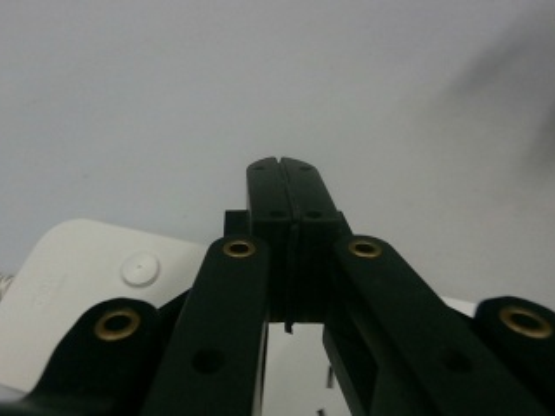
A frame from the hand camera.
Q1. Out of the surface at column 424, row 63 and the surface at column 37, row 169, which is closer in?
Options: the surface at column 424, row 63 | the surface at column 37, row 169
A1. the surface at column 37, row 169

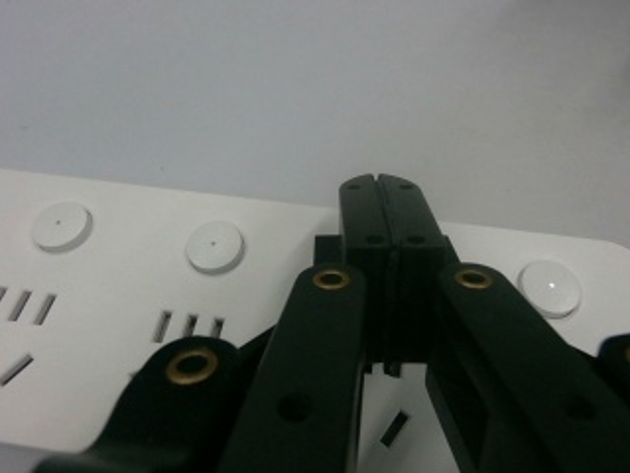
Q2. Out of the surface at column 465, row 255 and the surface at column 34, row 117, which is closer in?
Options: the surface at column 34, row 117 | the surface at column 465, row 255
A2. the surface at column 465, row 255

